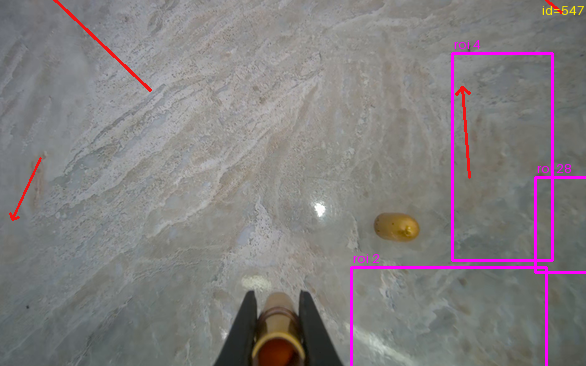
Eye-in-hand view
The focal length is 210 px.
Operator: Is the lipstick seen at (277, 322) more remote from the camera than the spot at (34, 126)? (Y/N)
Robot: N
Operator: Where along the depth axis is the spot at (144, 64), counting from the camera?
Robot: 211 mm.
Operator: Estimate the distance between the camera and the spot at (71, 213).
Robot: I'd estimate 193 mm.
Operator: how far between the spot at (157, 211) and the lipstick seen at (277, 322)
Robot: About 166 mm apart.
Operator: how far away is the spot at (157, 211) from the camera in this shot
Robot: 187 mm, roughly.
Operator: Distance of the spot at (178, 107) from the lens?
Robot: It's roughly 201 mm from the lens.
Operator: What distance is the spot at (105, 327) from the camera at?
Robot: The camera is 175 mm from the spot at (105, 327).
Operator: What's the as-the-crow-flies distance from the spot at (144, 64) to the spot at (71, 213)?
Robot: I'd say 157 mm.
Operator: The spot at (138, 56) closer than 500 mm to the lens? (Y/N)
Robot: Y
